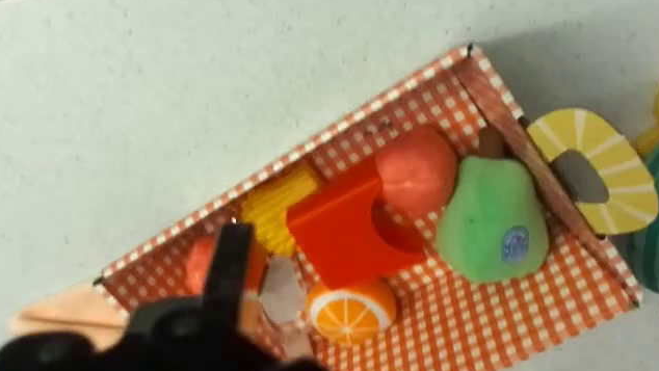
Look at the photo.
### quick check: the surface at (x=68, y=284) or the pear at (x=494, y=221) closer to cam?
pear at (x=494, y=221)

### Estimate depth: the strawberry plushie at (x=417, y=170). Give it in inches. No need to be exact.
18

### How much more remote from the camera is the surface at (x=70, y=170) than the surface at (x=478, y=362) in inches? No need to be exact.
3

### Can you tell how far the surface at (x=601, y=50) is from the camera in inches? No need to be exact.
18

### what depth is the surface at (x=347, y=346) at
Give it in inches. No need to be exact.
21

